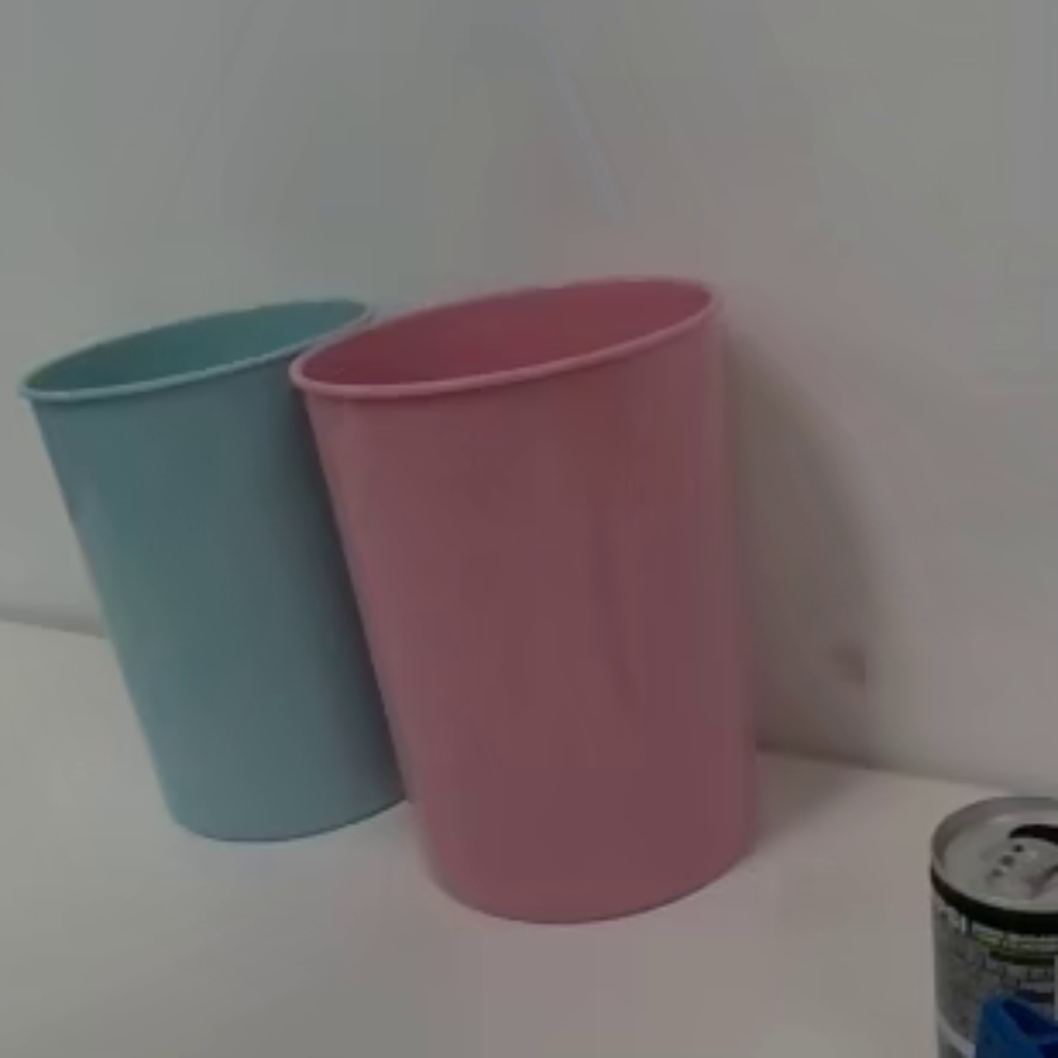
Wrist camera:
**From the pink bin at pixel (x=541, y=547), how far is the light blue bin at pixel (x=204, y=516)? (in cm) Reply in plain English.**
It's about 16.7 centimeters.

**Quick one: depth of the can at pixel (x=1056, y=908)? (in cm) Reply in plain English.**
Roughly 33.9 centimeters from the viewpoint.

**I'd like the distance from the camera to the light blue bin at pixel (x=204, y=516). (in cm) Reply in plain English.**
About 56.8 centimeters.

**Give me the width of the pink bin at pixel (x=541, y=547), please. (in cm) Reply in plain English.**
Around 14.3 centimeters, I'd say.

